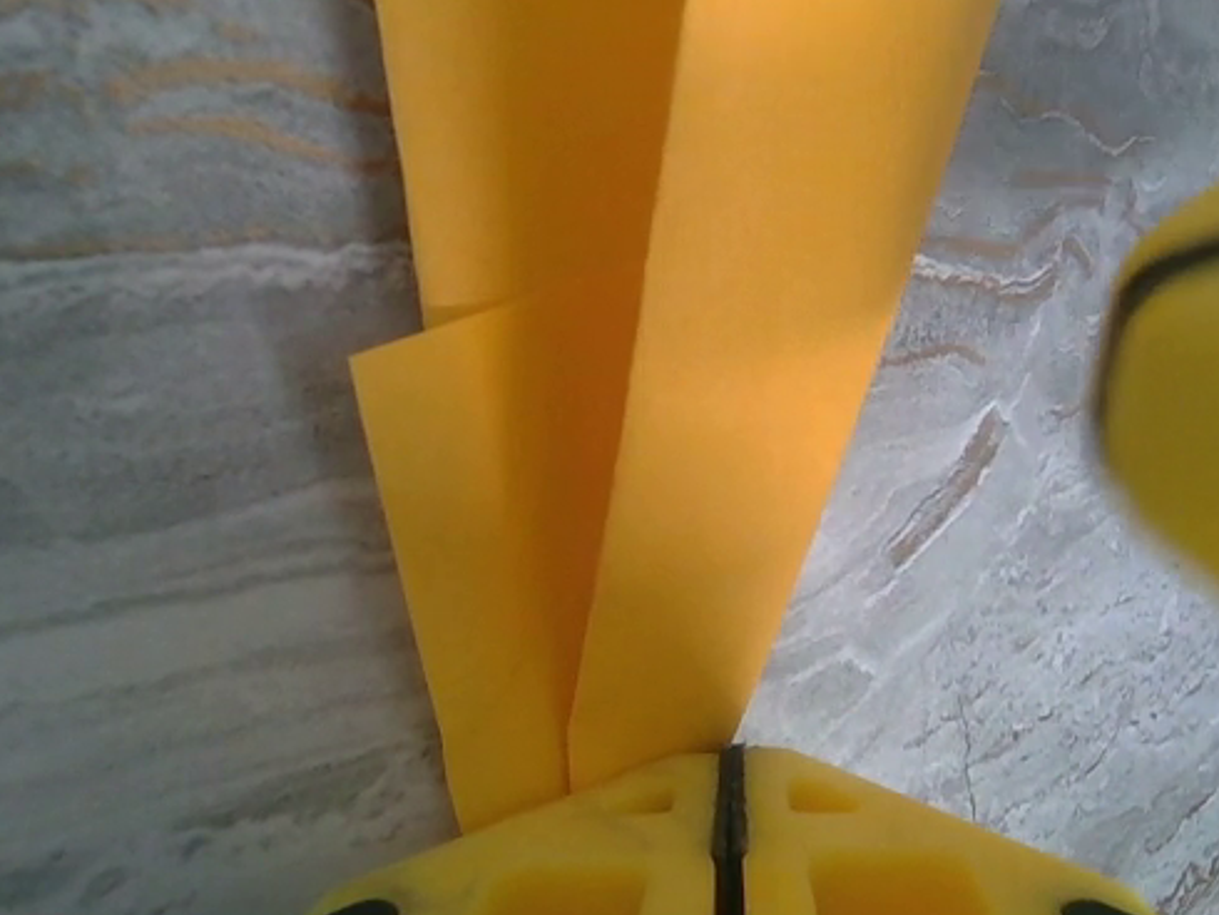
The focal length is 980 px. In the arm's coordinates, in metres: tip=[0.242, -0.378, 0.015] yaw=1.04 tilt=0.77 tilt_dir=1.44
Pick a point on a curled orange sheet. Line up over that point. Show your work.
Curled orange sheet: pixel (615, 150)
Spot straight below the gripper: (706, 790)
Gap right in the image ≈ -0.016 m
Gap up in the image ≈ 0.058 m
Image right, in the arm's axes = (cos(yaw), sin(yaw)) = (cos(1.04), sin(1.04)) = (0.506, 0.862)
Image up, in the arm's axes = (-sin(yaw), cos(yaw)) = (-0.862, 0.506)
Move = gap right × image right + gap up × image up = -0.016 × (0.506, 0.862) + 0.058 × (-0.862, 0.506) = (-0.058, 0.016) m
Target = tip + move = (0.242, -0.378) + (-0.058, 0.016) = (0.184, -0.362) m
Length of the move = √((-0.058)² + 0.016²) = 0.060 m
Lined up already (within 0.02 m)? 0.060 ≥ 0.02, so no
